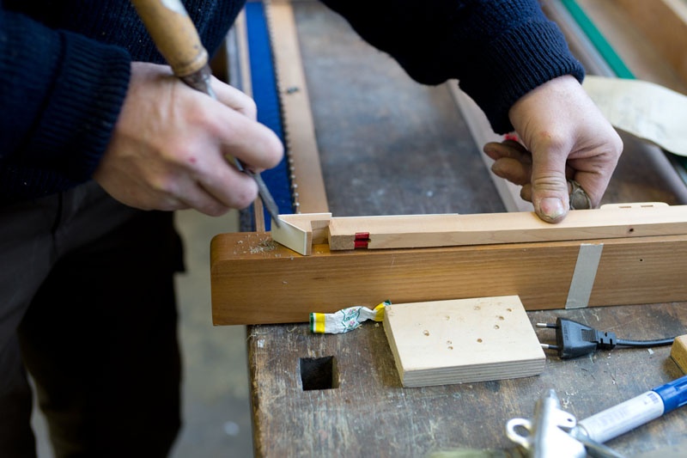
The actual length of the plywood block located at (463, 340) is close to 10 centimetres.
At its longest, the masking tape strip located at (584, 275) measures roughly 5 centimetres.
